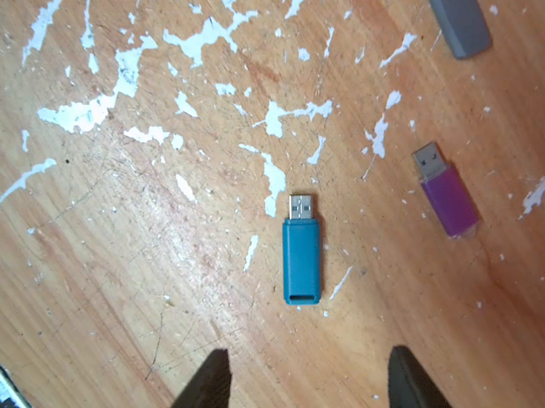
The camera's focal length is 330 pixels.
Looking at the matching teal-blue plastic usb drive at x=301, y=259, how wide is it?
0.020 m.

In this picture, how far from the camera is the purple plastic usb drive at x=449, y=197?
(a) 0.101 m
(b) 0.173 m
(b) 0.173 m

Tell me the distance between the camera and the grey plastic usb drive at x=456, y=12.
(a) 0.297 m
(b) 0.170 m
(b) 0.170 m

